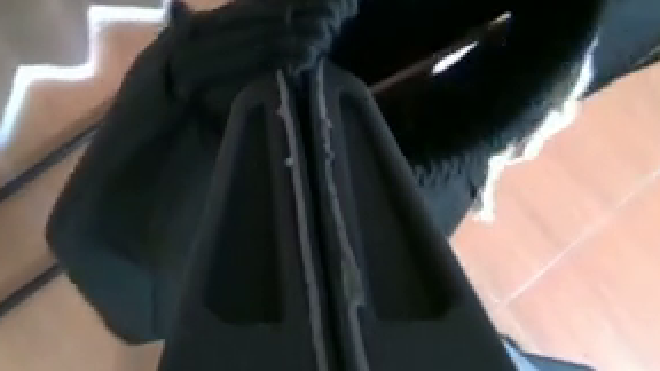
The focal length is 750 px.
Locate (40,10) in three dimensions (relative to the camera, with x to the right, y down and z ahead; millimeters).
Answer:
(-424, -256, 1043)

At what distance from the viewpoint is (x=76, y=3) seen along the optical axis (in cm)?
115.5

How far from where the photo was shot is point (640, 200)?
1.394m

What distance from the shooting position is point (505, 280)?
1.324 metres

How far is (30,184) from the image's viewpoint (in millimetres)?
1236

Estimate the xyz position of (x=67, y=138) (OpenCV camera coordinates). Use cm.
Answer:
(-45.6, -8.1, 125.9)

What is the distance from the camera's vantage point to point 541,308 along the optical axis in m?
1.324

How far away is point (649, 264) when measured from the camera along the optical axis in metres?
1.371

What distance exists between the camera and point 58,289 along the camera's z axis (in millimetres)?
1201

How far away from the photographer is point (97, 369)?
1183 mm

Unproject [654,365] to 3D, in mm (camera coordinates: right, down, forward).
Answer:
(532, 296, 1332)

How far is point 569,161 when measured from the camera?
4.561 ft
